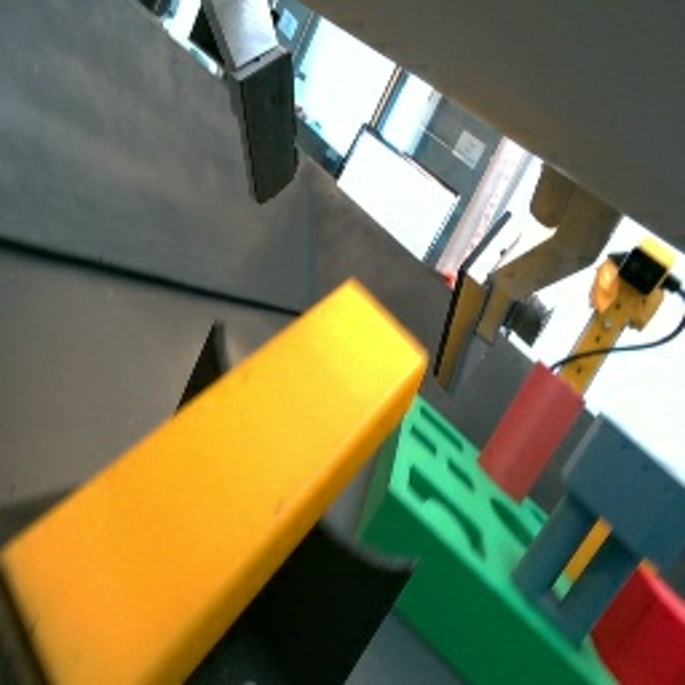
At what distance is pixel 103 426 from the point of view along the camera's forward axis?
0.220 metres

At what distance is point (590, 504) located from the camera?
24.7cm

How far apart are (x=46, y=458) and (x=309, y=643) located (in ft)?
0.429

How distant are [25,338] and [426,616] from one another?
0.871ft

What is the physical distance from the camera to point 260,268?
0.526 m

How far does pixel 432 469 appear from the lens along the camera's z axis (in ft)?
1.082

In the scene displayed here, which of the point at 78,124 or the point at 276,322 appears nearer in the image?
the point at 78,124

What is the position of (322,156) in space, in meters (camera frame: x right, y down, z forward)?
(-0.133, -1.506, 4.502)

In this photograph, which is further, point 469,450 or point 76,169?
point 469,450

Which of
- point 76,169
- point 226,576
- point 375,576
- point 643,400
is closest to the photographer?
point 226,576

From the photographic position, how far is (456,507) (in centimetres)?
30.7

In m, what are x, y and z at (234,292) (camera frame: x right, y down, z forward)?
(-0.114, -0.042, 0.472)

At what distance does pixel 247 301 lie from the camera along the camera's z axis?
1.641ft

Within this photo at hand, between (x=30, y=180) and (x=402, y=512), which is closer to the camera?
(x=402, y=512)

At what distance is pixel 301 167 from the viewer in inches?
26.17

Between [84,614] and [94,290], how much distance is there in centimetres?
24.4

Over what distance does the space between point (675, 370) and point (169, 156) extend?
9.992ft

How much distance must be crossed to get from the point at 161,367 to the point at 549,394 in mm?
343

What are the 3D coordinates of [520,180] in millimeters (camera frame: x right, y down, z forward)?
(1322, -865, 2956)

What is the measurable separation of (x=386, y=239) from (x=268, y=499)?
1.759 feet

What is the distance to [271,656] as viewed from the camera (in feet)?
0.575

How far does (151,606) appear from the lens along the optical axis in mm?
114

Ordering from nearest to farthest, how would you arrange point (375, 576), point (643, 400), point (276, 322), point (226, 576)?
point (226, 576), point (375, 576), point (276, 322), point (643, 400)
